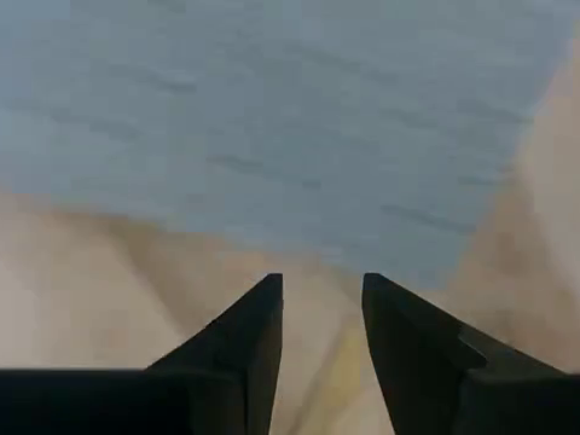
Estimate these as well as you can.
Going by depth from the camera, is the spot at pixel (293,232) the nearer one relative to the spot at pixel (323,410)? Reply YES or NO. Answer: YES.
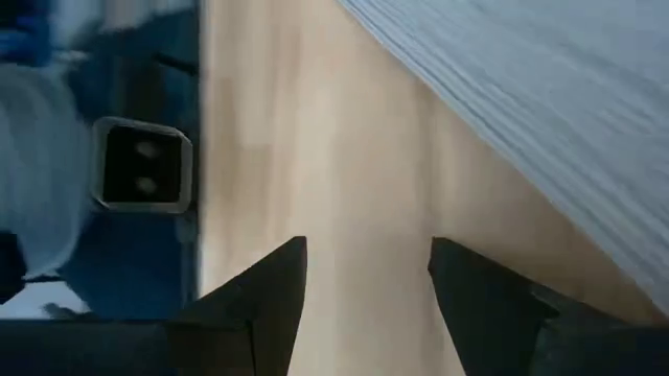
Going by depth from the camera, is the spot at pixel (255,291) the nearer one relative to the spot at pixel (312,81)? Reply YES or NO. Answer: YES.
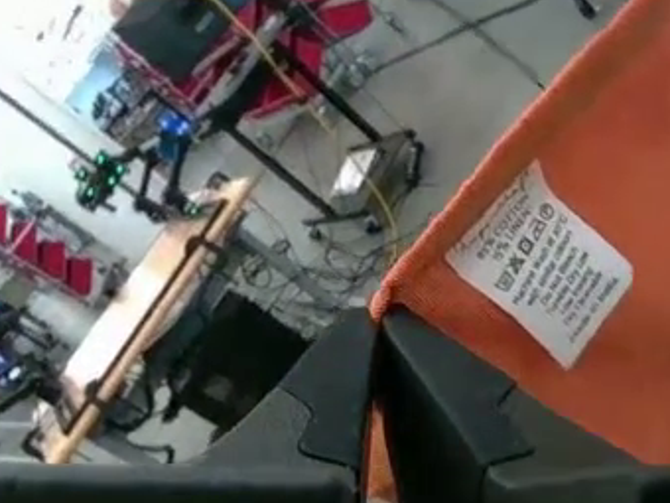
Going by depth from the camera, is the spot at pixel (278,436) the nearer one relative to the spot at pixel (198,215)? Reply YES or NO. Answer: YES.
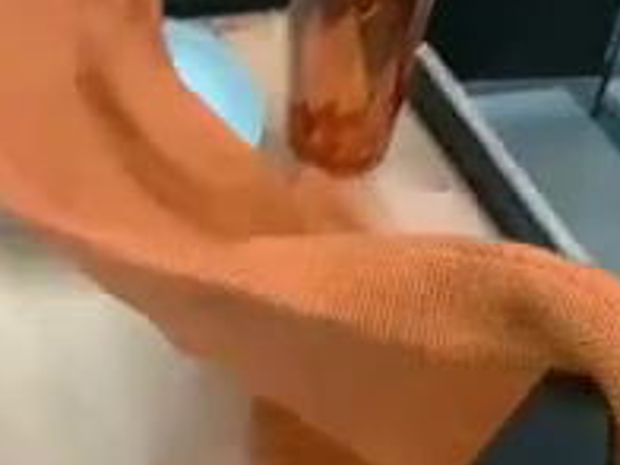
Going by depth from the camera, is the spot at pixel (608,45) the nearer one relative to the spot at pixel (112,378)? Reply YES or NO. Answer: NO.
